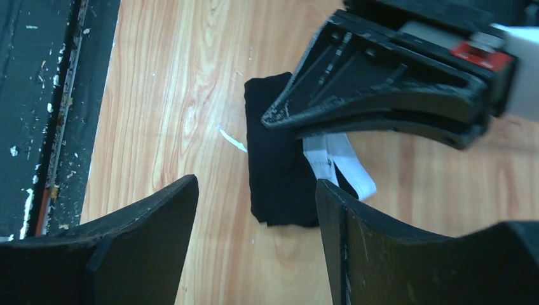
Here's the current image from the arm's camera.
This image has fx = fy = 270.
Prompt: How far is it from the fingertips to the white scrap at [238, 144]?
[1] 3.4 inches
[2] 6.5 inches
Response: 1

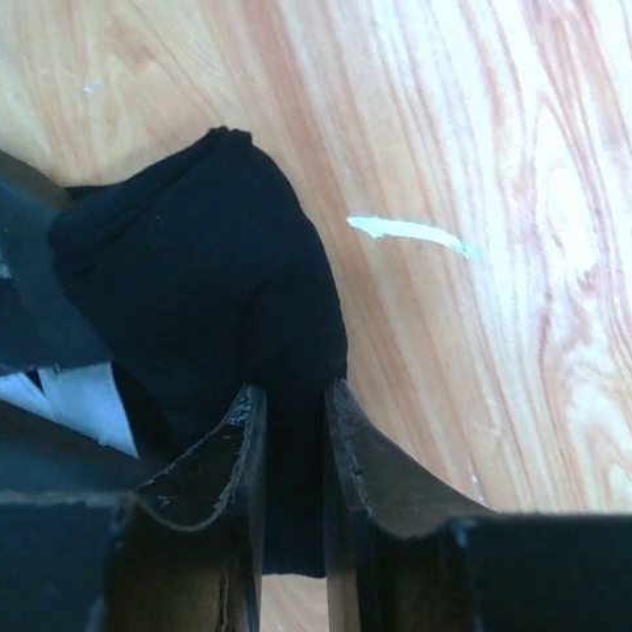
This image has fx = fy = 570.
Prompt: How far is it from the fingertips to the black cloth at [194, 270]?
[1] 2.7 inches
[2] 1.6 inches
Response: 2

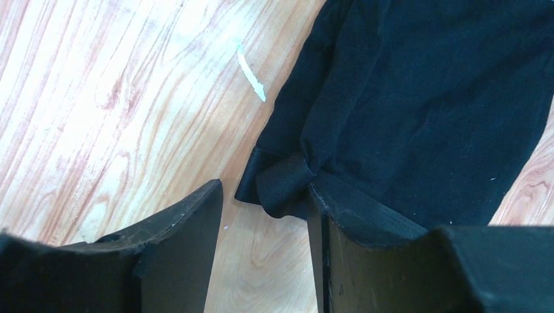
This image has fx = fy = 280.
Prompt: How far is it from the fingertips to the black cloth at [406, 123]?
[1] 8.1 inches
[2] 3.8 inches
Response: 2

